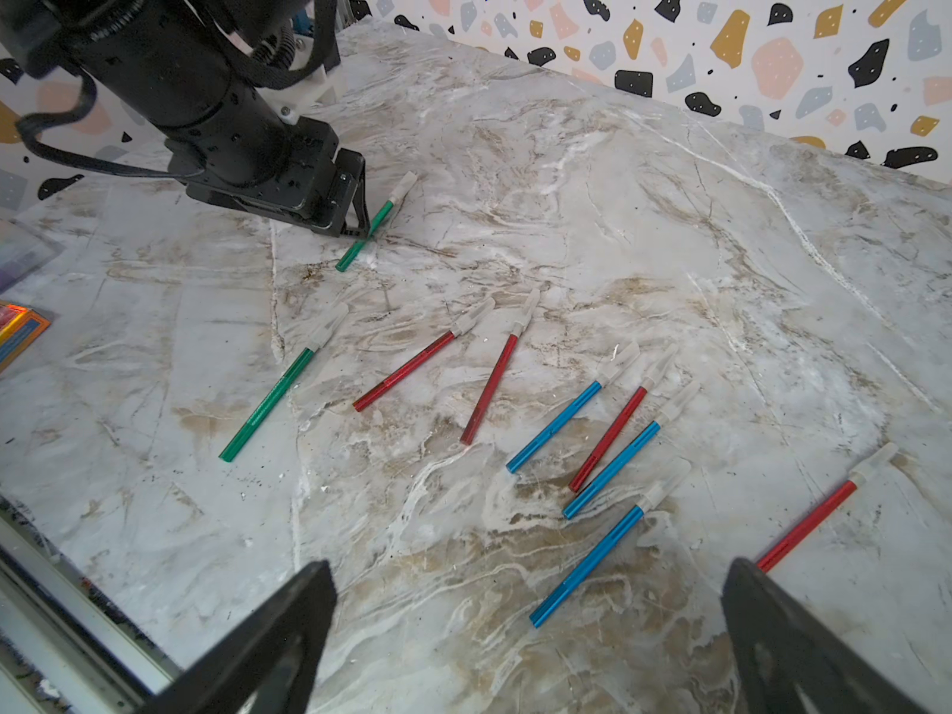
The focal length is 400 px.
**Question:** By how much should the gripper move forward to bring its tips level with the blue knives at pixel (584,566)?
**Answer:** Roughly 10.6 centimetres.

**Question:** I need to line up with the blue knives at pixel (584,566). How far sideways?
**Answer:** Right: 3.2 centimetres.

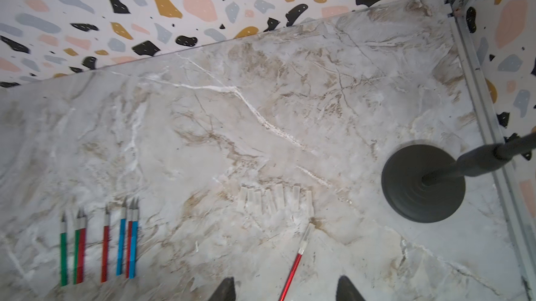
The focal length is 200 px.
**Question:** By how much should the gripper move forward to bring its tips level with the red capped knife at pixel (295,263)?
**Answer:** Roughly 16.7 centimetres.

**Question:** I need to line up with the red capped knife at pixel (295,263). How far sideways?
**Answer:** Right: 1.2 centimetres.

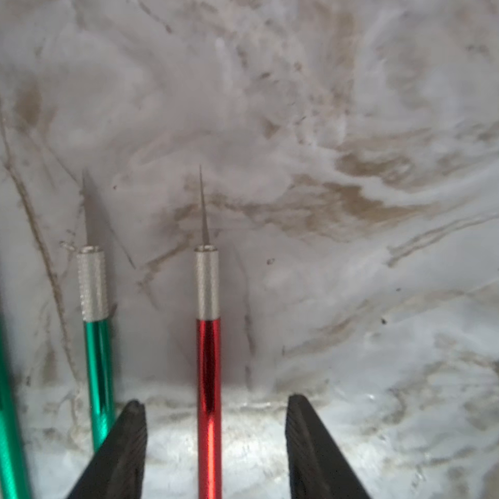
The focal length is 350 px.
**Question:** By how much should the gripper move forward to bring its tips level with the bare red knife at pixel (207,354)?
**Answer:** Roughly 1.8 centimetres.

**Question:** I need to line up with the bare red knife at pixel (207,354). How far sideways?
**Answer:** Left: 0.1 centimetres.

